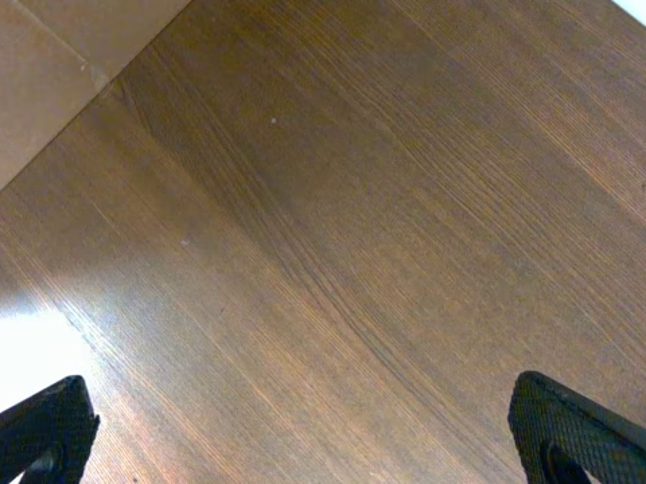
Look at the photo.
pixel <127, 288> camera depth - 18 in.
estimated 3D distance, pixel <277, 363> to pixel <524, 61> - 15 in.
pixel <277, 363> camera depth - 17 in.
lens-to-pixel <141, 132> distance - 18 in.
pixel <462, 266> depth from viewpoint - 17 in.
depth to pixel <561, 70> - 17 in.
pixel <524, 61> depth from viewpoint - 18 in.
